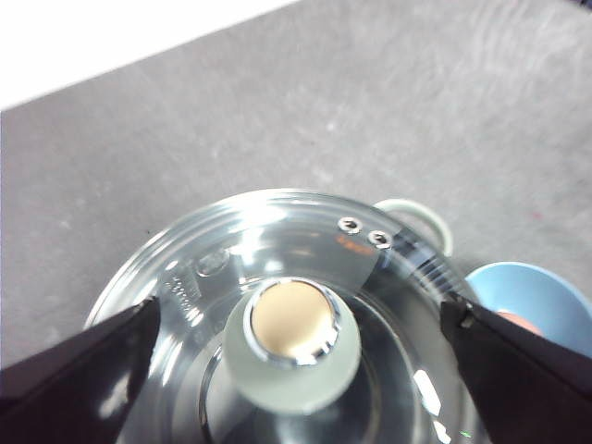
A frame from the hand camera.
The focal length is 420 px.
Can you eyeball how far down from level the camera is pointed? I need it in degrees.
Approximately 55 degrees
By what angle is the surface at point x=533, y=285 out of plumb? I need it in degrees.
Approximately 29 degrees
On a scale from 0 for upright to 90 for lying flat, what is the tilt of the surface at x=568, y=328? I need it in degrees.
Approximately 31 degrees
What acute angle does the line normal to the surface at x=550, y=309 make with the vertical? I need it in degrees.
Approximately 57 degrees
